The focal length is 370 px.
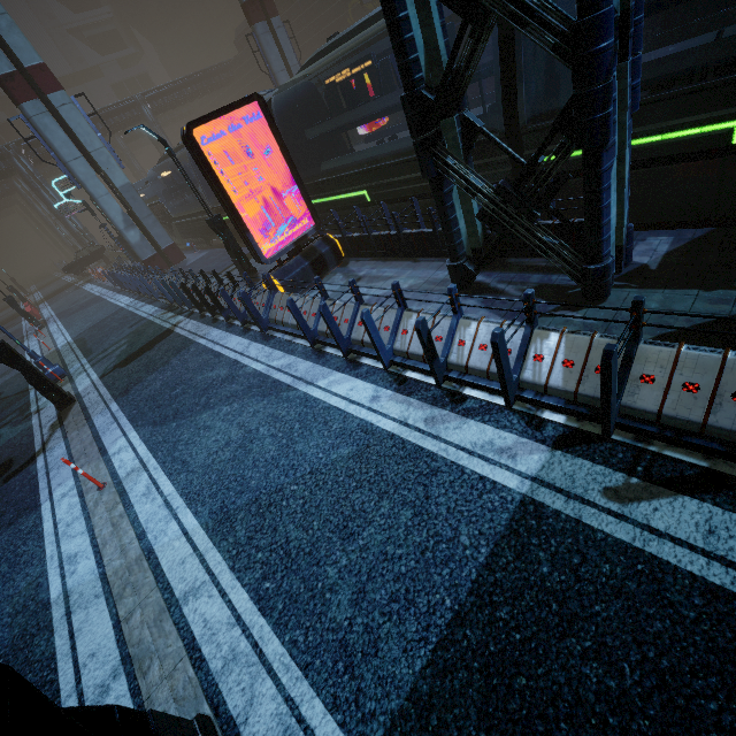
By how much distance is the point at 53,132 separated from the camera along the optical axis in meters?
17.8

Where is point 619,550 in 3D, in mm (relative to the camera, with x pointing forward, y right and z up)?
(3445, 2353, -1707)

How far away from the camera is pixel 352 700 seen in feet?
11.0

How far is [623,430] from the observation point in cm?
423

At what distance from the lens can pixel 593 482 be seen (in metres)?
3.98

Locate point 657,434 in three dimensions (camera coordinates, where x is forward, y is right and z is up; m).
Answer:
(3.96, 3.11, -0.71)

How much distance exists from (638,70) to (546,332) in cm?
357

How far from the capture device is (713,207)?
21.2ft

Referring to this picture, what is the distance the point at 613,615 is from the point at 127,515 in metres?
7.23

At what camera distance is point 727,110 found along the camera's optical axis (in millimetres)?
5488

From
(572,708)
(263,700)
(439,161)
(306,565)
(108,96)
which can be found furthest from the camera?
(108,96)

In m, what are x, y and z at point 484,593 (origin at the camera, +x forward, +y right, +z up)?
(3.59, 1.14, -2.21)

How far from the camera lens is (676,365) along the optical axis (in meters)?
3.93

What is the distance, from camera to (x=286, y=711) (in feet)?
11.4

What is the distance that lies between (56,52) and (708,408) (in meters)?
98.6

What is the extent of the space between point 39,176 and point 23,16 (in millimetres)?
50181

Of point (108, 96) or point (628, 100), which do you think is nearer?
point (628, 100)

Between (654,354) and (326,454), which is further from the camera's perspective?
(326,454)

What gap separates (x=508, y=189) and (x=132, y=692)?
8.33 meters

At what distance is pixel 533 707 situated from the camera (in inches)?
114

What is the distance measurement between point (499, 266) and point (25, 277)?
106 m

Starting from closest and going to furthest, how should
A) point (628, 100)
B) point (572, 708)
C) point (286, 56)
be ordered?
point (572, 708) < point (628, 100) < point (286, 56)
